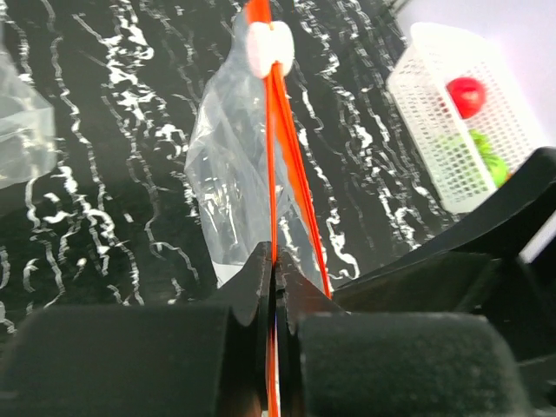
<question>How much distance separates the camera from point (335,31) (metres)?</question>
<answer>0.621 metres</answer>
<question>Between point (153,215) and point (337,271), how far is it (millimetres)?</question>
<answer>237 millimetres</answer>
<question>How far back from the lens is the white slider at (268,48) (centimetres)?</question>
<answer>10.2 centimetres</answer>
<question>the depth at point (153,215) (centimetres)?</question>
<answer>35.4 centimetres</answer>
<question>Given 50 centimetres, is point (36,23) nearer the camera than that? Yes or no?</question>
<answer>Yes</answer>
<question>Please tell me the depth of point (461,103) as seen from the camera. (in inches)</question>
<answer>25.5 inches</answer>
